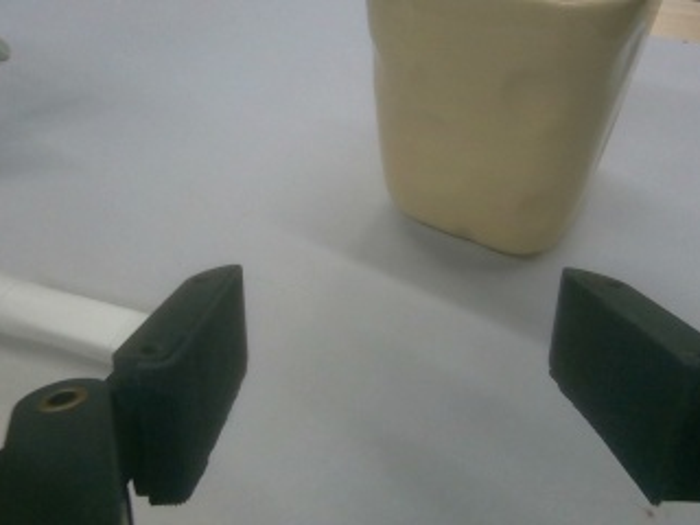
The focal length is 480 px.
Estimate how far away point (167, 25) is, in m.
0.383
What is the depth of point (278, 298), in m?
0.211
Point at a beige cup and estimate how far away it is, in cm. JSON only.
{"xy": [502, 71], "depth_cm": 13.9}
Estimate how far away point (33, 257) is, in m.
0.244
